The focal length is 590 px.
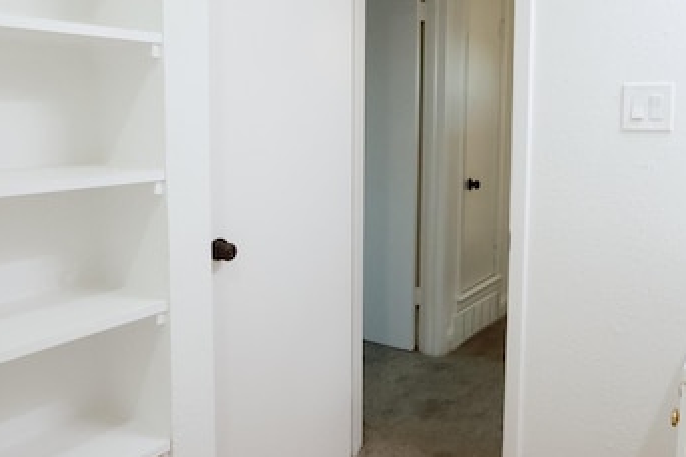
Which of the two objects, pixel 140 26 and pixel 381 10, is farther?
pixel 381 10

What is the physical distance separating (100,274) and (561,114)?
134 cm

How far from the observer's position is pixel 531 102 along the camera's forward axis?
5.50ft

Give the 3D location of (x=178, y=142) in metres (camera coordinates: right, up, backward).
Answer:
(-0.40, 0.22, -1.47)

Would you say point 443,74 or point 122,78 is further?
point 443,74

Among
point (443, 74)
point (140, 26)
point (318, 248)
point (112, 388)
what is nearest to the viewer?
point (140, 26)

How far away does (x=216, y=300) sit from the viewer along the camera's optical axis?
1.78 m

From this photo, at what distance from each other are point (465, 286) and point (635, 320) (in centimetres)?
183

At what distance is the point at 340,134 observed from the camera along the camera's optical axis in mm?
2043

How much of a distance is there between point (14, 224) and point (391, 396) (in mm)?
1874

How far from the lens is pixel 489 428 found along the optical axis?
2.56 metres

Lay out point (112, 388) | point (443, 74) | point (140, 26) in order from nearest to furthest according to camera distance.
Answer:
point (140, 26)
point (112, 388)
point (443, 74)

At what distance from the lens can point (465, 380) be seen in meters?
2.99

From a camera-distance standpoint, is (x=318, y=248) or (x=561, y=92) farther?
(x=318, y=248)

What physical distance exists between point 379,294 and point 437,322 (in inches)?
14.4

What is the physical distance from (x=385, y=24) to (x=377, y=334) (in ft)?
5.66

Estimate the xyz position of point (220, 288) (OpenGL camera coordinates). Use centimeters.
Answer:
(-35, -16, -178)

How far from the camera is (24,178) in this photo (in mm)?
1316

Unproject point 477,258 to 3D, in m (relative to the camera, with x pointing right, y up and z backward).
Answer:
(0.81, -0.17, -3.53)

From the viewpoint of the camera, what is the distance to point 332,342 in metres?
2.16

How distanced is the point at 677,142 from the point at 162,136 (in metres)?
1.31

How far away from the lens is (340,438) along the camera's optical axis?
2.27 meters

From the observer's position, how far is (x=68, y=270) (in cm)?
161
